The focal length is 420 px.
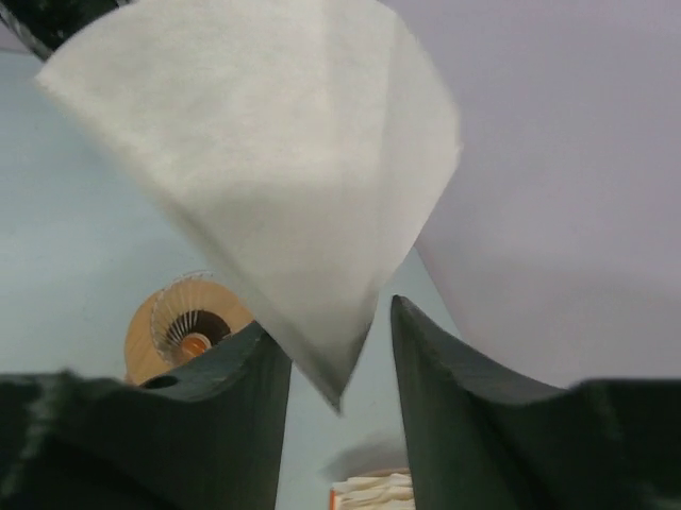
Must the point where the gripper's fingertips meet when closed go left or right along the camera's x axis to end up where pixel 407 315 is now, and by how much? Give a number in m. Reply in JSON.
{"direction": "right", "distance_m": 0.019}

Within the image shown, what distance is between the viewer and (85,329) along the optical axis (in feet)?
1.501

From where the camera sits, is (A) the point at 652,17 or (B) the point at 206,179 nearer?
(B) the point at 206,179

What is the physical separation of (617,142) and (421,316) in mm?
535

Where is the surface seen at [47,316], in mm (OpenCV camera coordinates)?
(-323, 64, 446)

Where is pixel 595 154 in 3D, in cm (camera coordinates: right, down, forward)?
(32.7, -13.5, 53.9)

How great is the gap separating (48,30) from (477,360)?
0.137 meters

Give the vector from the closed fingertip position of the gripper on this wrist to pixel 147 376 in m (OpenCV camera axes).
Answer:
(-0.162, 0.082, 0.191)

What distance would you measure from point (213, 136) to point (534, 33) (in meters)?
0.615

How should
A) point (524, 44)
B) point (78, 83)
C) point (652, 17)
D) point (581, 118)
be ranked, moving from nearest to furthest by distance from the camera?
point (78, 83) < point (652, 17) < point (581, 118) < point (524, 44)

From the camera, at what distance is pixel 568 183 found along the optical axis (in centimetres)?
56.9

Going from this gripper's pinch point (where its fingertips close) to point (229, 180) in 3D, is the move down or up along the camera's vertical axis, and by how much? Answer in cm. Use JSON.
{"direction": "up", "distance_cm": 3.7}

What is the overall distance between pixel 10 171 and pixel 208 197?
1.773 ft

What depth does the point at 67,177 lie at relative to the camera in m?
0.528

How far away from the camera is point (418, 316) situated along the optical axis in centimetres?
11.9

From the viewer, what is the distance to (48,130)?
54.6cm

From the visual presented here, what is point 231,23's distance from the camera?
0.116 m

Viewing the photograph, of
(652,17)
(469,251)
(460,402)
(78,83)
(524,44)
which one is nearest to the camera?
(460,402)

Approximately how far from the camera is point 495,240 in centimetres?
66.6

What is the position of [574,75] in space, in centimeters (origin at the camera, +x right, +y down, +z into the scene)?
(30.2, -24.0, 54.3)

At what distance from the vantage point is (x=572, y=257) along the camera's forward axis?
0.580 meters

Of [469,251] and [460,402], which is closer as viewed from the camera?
[460,402]

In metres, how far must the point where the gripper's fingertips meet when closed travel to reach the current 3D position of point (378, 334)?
0.517

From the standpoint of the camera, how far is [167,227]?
1.846ft

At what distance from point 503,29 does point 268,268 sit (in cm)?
65.6

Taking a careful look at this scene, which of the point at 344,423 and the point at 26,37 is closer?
the point at 26,37

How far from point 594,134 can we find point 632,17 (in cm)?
13.4
